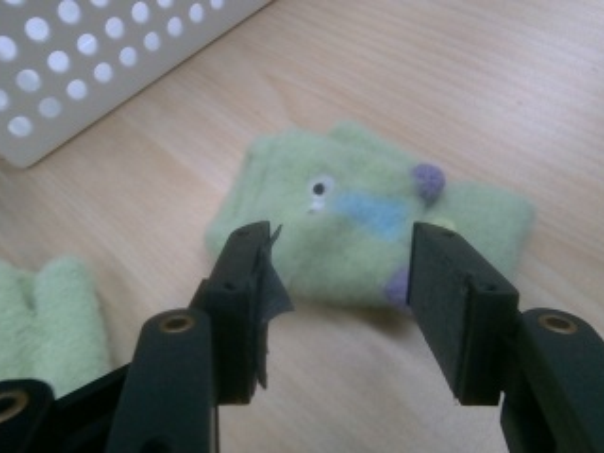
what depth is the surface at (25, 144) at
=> Somewhere near 0.188 m.
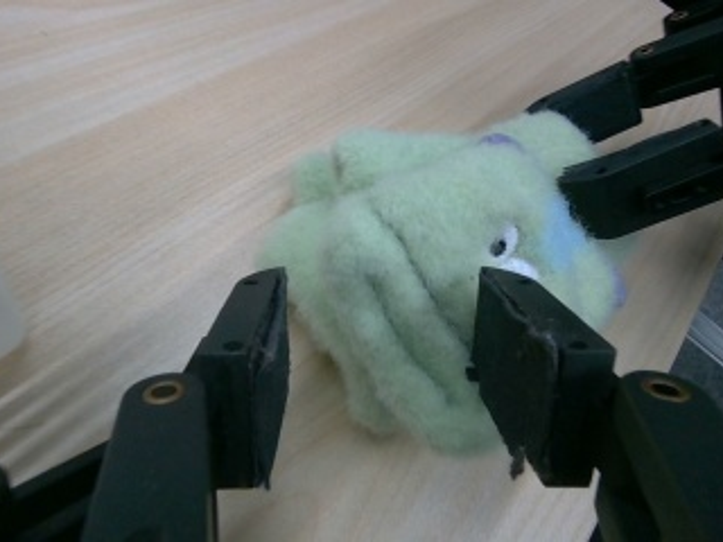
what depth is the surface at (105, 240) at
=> Somewhere near 0.134 m.
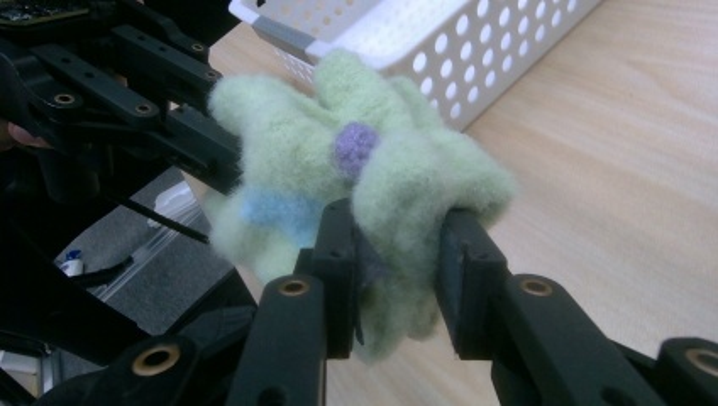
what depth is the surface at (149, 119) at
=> Somewhere near 0.125 m.
